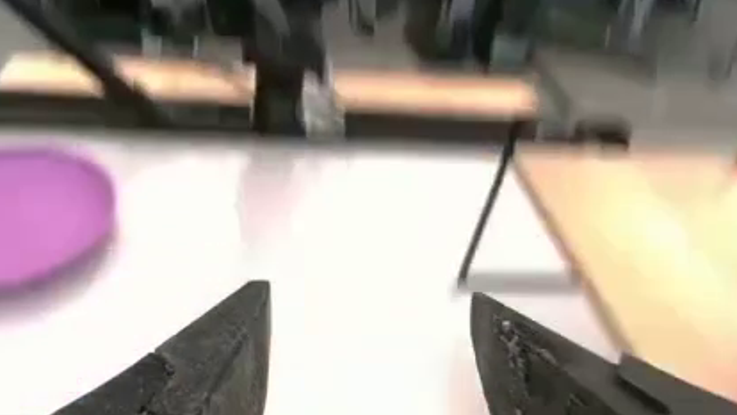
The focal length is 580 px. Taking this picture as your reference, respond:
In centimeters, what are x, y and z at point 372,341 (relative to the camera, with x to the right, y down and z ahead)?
(0.2, 10.7, 46.4)

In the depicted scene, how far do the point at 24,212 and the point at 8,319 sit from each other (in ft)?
0.395

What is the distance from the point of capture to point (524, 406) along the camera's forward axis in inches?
3.40

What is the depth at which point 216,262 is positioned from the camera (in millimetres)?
495

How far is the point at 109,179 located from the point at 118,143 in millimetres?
101

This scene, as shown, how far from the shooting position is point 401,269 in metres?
0.535

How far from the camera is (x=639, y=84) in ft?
10.203

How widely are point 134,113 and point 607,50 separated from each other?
330.8 cm

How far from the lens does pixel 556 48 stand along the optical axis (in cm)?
331.6

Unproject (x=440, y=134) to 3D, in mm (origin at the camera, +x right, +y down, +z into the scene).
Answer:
(86, -89, 716)

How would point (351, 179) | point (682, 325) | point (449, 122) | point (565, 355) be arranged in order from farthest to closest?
point (449, 122), point (351, 179), point (682, 325), point (565, 355)

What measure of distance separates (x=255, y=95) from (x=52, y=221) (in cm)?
27.2

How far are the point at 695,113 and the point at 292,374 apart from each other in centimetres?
306.4

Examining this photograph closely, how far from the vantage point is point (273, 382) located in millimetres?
416

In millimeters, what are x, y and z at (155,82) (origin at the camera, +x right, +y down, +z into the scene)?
(-270, -158, 704)

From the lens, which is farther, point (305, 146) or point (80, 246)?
point (305, 146)

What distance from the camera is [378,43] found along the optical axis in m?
3.005

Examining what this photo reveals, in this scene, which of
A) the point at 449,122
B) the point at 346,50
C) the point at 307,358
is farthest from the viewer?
the point at 346,50

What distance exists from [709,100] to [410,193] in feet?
9.963

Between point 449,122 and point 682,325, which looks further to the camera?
point 449,122

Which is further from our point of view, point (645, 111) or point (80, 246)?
point (645, 111)

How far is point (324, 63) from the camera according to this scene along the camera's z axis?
663 mm

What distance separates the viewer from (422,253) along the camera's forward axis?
1.822 ft
